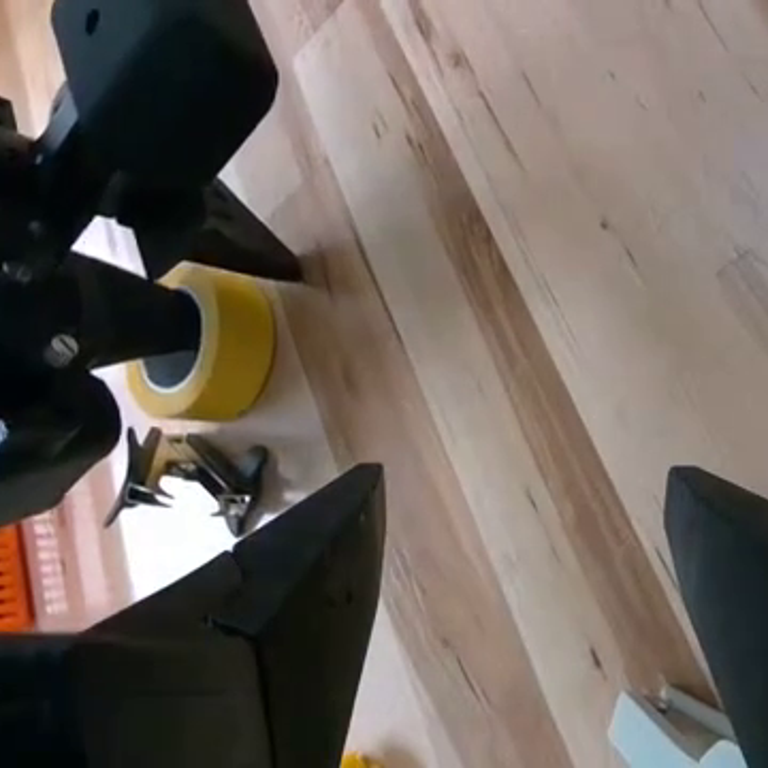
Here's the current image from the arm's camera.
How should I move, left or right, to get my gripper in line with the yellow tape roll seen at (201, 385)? The answer is left.
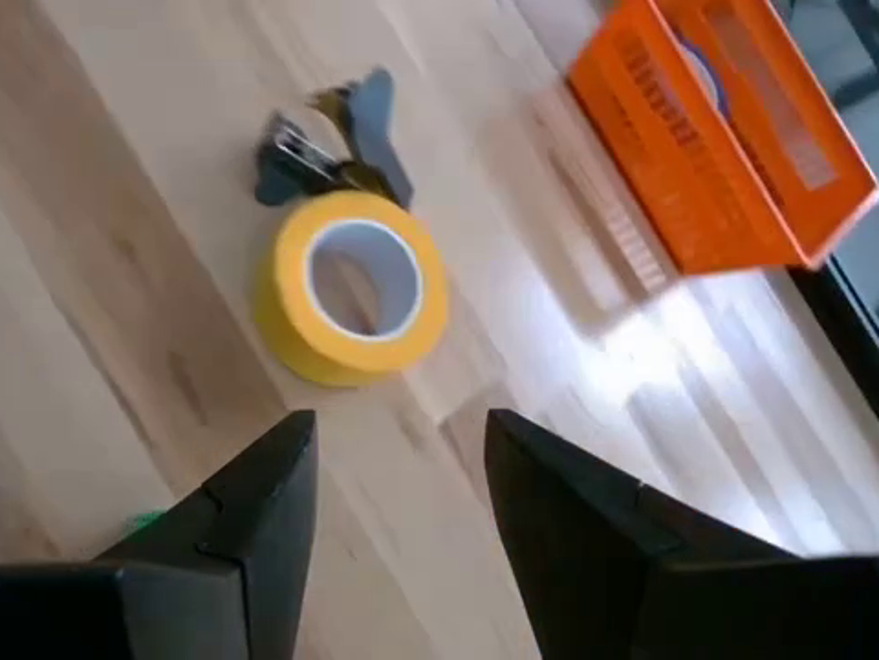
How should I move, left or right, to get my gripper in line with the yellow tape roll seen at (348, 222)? The answer is left.
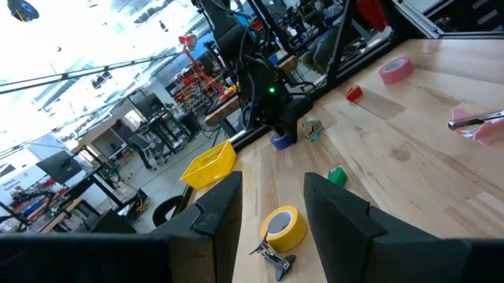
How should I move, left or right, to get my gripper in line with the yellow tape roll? The answer is right.
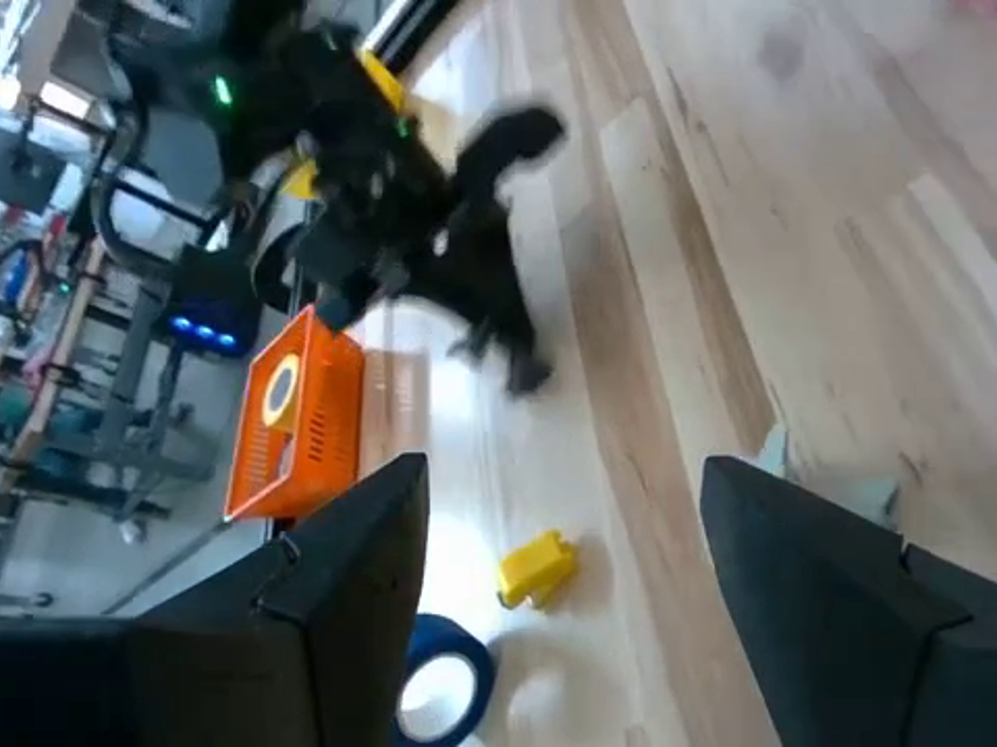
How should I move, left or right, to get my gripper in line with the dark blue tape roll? The answer is left.
